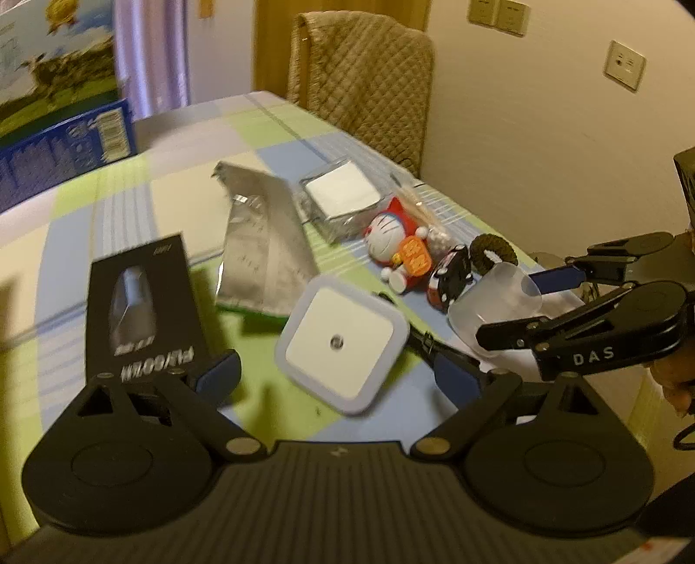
| the surface at [261, 373] camera depth | 19.5 cm. |
| relative depth the surface at [189, 63] wrt the surface at [390, 415] | 83.9 cm. |
| the surface at [163, 101] range from camera | 109.9 cm. |
| the surface at [270, 162]-the surface at [454, 181] closer to camera | The surface at [270, 162]. |
